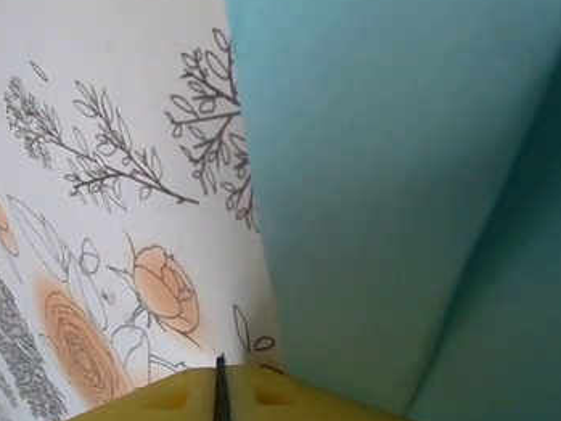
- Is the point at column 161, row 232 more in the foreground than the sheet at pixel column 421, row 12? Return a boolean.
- False
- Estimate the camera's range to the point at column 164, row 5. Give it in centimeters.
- 7.4cm
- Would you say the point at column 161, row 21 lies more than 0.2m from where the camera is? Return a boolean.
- False
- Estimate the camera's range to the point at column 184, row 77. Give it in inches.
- 3.0in
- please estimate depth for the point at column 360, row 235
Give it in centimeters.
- 6.8cm
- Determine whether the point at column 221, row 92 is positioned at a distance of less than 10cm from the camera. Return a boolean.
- True
